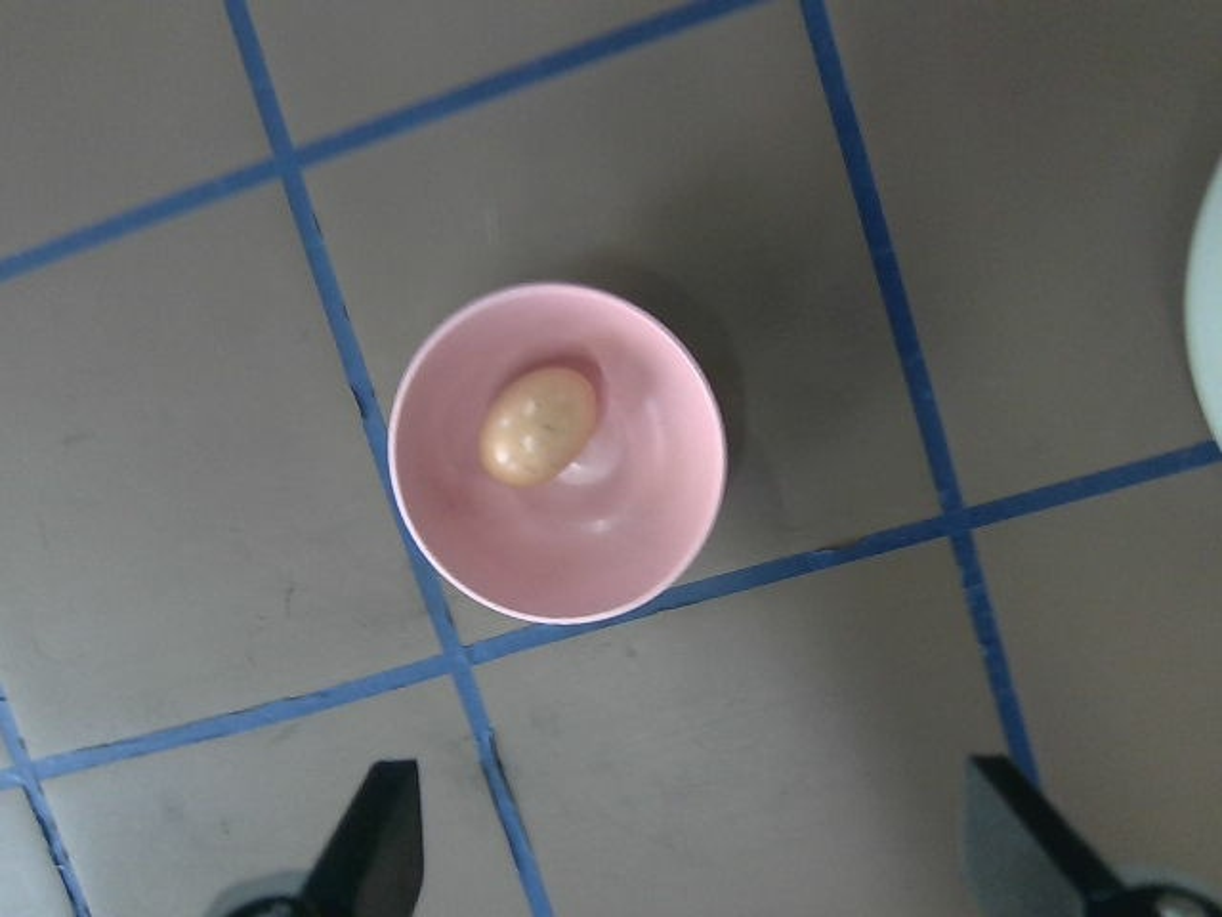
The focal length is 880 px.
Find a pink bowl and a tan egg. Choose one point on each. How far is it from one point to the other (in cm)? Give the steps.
Pink bowl: pixel (575, 549), depth ≈ 38.7 cm
Tan egg: pixel (541, 421), depth ≈ 37.9 cm
Gap in the image plane ≈ 5.8 cm
Depth gap = 38.7 − 37.9 = 0.8 cm
Straight-line distance = √(gap in the image plane² + depth gap²) = √(5.8² + 0.8²) = 5.9 cm
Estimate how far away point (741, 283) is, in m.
0.387
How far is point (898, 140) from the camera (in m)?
0.372
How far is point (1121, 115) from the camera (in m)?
0.362
